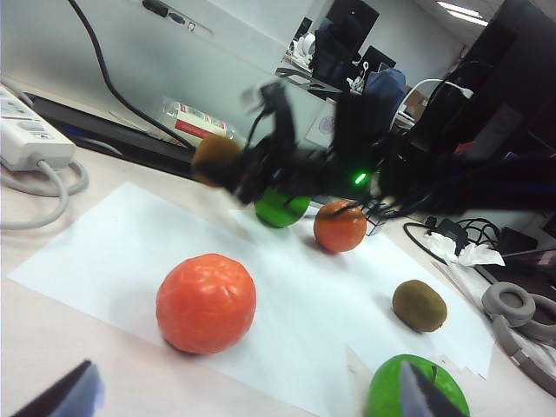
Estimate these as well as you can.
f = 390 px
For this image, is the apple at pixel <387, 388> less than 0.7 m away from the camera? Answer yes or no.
Yes

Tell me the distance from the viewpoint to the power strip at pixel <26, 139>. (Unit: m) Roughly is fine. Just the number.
0.36

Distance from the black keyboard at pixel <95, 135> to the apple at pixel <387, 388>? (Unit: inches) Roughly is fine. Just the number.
18

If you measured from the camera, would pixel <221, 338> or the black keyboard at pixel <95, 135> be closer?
pixel <221, 338>

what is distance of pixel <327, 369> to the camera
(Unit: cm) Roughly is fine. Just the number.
38

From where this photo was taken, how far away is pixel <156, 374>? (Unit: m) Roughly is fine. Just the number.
0.28

